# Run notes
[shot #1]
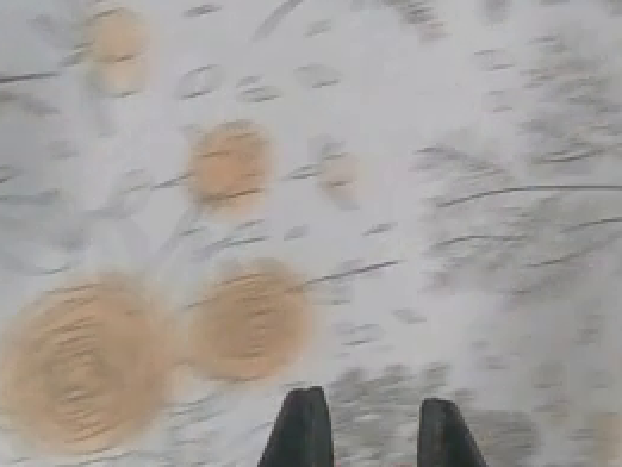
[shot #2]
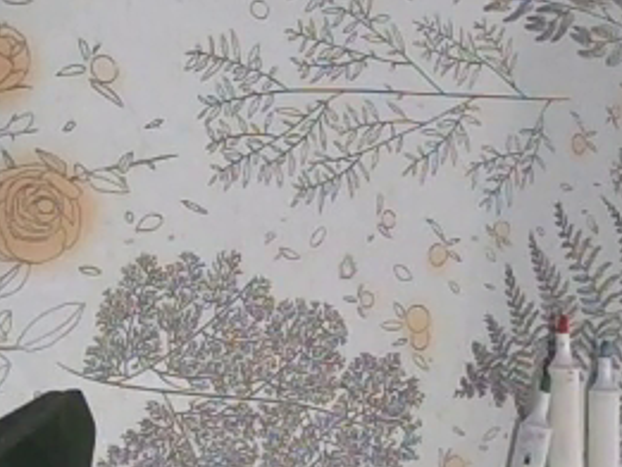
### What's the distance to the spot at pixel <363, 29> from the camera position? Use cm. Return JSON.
{"estimate_cm": 34.1}

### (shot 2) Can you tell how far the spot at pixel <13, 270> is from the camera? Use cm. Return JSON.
{"estimate_cm": 27.4}

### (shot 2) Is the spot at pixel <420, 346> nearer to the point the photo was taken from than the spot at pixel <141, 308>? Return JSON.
{"estimate": false}

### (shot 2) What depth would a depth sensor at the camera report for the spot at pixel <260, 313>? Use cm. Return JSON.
{"estimate_cm": 32.0}

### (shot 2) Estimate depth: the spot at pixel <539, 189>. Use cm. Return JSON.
{"estimate_cm": 39.5}

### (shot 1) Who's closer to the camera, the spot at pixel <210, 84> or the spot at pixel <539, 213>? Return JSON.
{"estimate": "spot at pixel <210, 84>"}

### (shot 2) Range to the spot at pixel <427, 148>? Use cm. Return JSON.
{"estimate_cm": 35.9}

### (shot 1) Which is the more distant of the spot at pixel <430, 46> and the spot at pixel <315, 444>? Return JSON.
{"estimate": "spot at pixel <430, 46>"}

